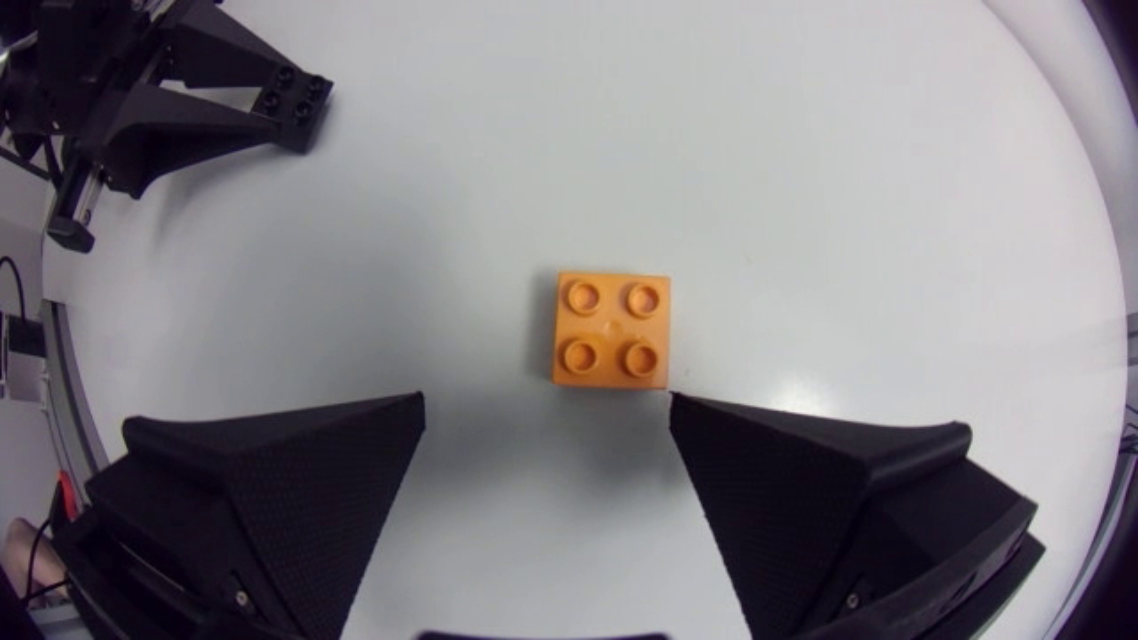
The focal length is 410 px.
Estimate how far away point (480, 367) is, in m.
0.130
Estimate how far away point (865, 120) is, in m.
0.133
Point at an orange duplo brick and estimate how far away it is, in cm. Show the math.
Position in the image: (614, 308)
Edge pixels: (556, 328), (668, 333)
Apparent span = sqrt((668 - 556)^2 + (333 - 328)^2) = 112 px
Physical span: about 3.1 cm
Depth = focal length * physical span / apparent span = 410 * 3.1 / 112 = 11.3 cm
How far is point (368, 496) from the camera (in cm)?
7.6
